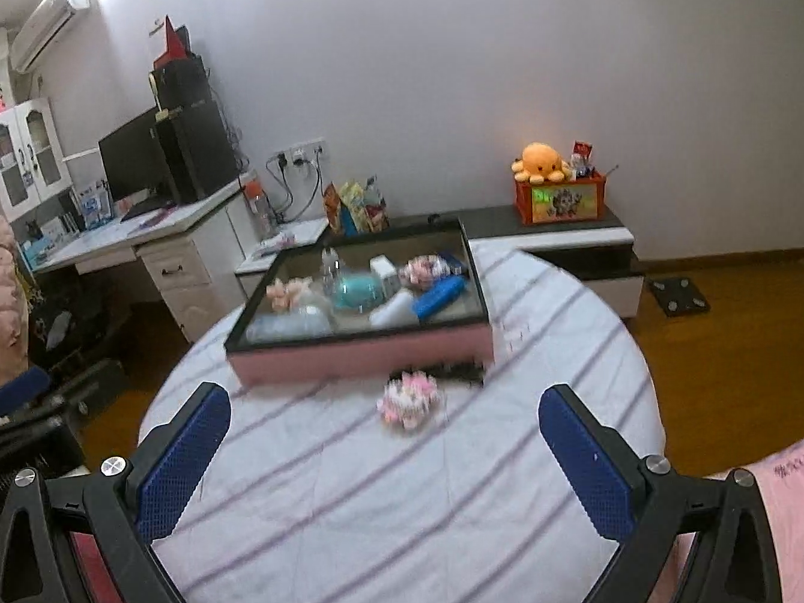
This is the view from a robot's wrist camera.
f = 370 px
**How wide is the pink hair clip at [411, 398] from the gripper's point of view?**
About 4.6 centimetres.

**Which sits further from the lens, the scale or the pink hair clip at [411, 398]?**
The scale.

**Which sits in front relative to the camera, the low cabinet or the black clip at [459, 373]?**
The black clip.

**Estimate depth: the plush octopus.**
About 113.7 centimetres.

**Please estimate how far the plush octopus at [540, 163] lies from the black clip at [459, 373].**
About 104.9 centimetres.

